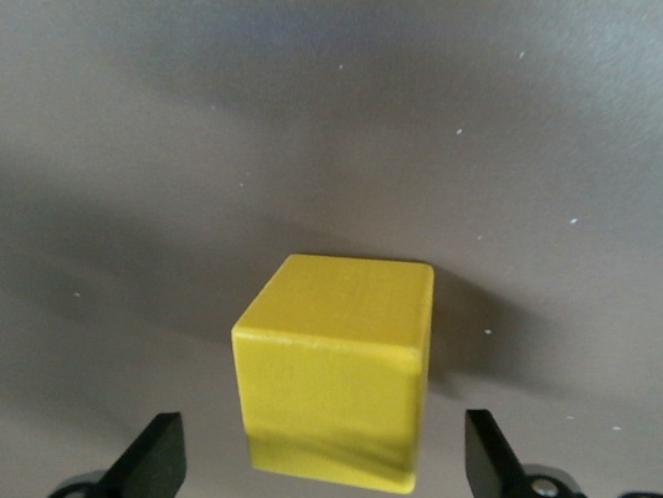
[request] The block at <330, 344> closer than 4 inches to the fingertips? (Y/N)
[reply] Y.
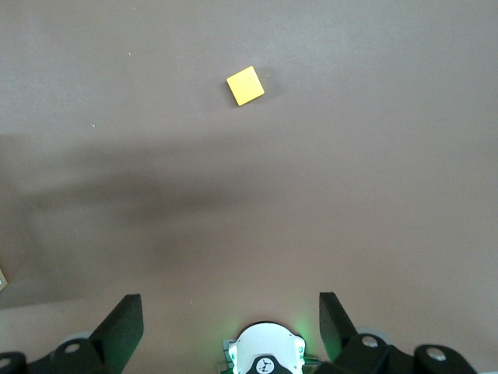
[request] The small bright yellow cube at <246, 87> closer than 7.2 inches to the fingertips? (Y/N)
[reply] N.
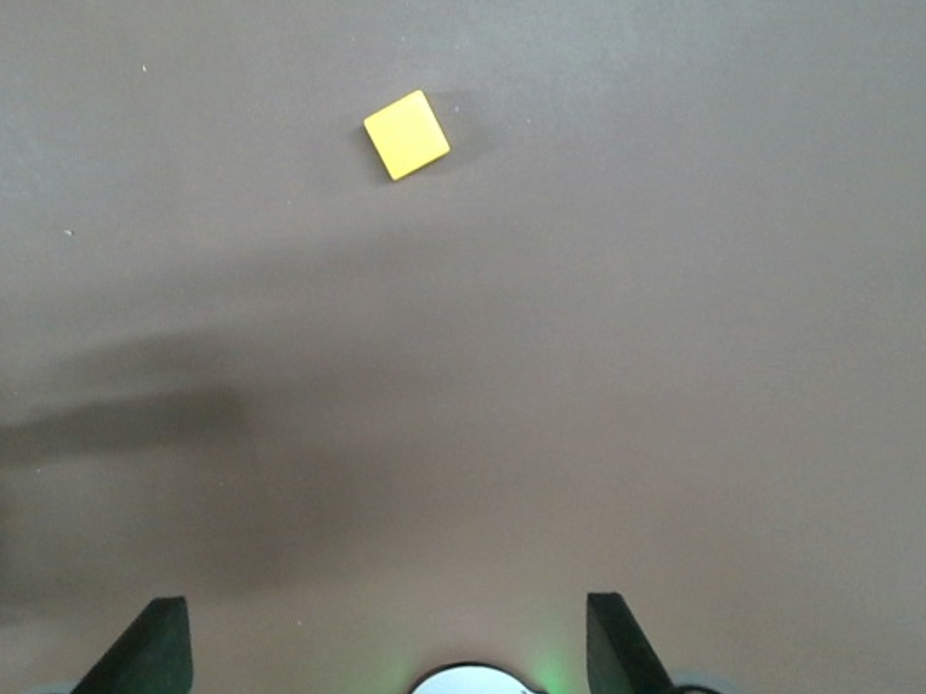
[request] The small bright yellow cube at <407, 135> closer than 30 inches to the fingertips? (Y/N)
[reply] Y.
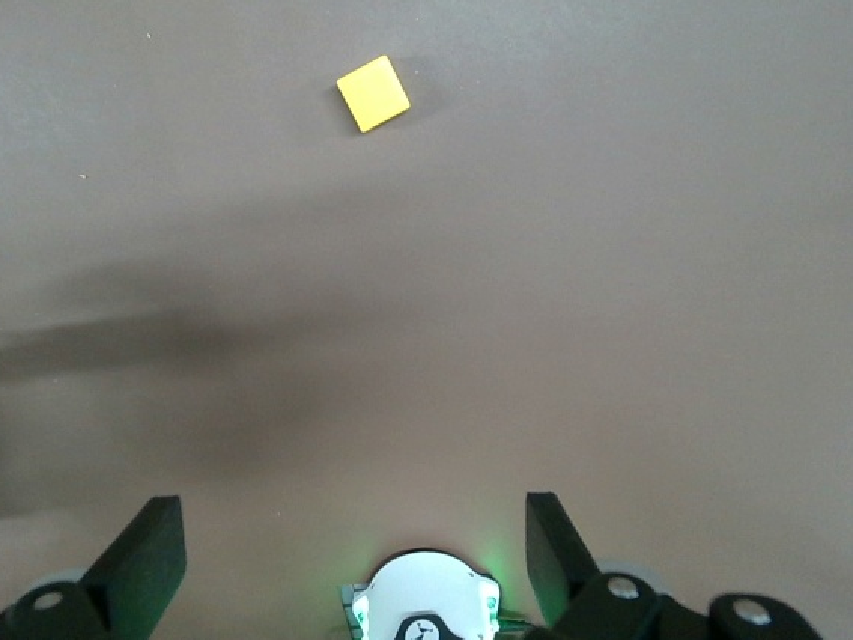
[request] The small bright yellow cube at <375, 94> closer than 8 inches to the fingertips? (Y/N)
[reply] N.
